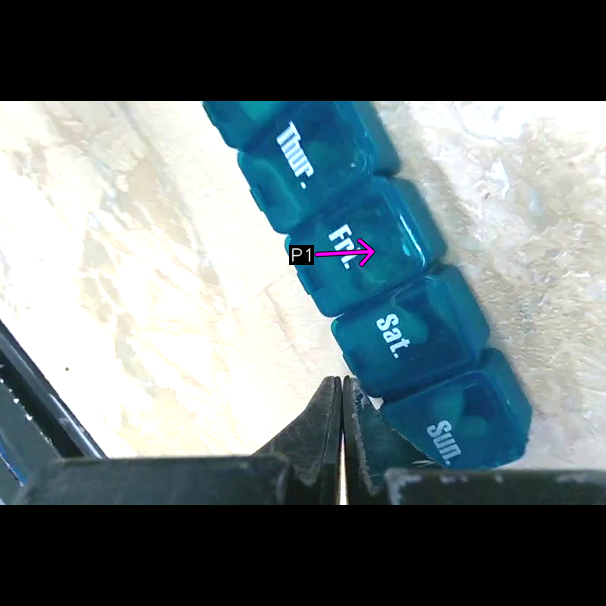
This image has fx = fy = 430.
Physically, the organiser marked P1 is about 4 cm in length.
